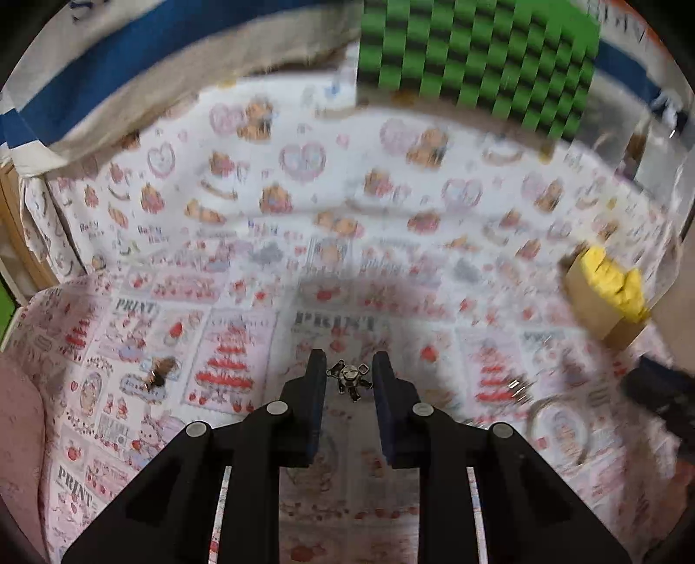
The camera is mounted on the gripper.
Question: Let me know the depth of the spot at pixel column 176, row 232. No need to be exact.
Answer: 23 centimeters.

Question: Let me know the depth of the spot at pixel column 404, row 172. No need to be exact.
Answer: 19 centimeters.

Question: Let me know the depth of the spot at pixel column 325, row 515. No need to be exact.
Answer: 9 centimeters.

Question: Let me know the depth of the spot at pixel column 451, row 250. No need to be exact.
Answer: 24 centimeters.

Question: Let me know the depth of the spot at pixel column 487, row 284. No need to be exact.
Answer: 21 centimeters.

